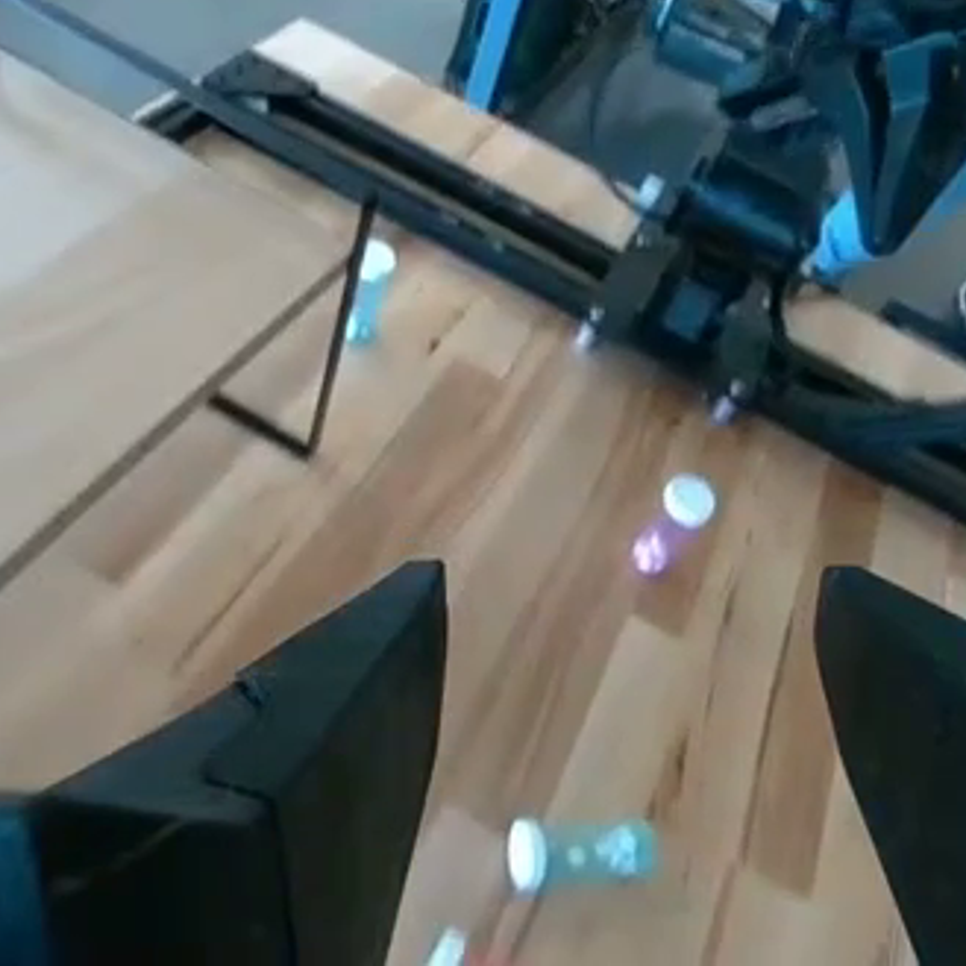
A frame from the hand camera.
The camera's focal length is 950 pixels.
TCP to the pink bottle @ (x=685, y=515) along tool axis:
36.4 cm
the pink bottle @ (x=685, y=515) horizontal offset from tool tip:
Right by 5.2 cm
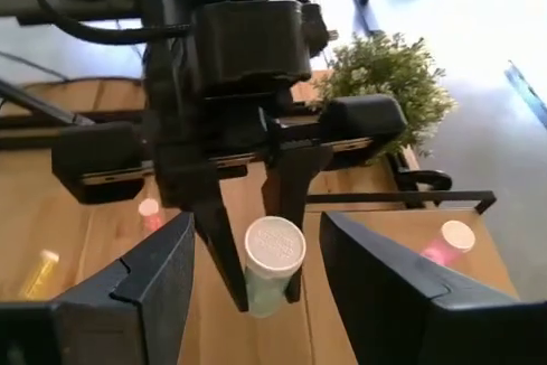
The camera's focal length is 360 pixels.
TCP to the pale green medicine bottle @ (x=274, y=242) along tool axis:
3.5 cm
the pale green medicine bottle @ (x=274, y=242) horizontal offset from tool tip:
Right by 0.8 cm
